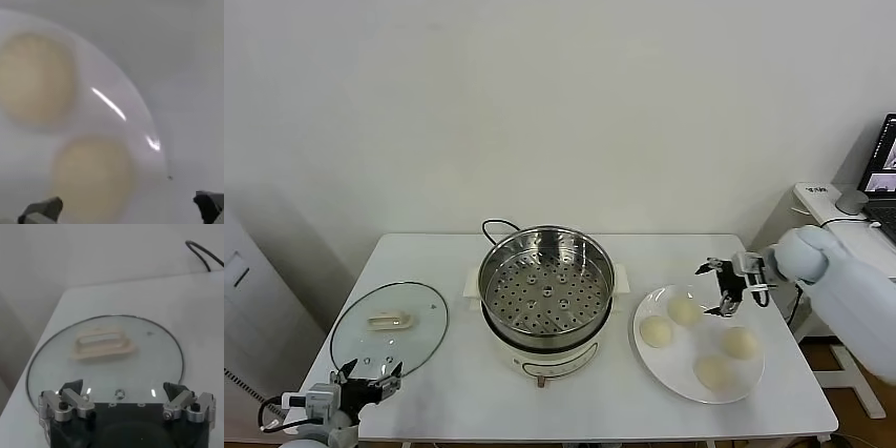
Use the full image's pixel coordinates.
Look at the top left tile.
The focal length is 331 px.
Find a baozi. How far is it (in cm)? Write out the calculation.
Pixel: (92, 174)
Edges: (87, 137), (101, 222)
Apparent size = √((101 - 87)² + (222 - 137)²) = 86 px
Actual size ≈ 8.5 cm
Distance from the camera = focal length · actual size / apparent size = 331 · 8.5 / 86 = 32.7 cm
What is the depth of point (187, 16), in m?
0.442
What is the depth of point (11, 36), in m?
0.311
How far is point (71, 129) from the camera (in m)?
0.329
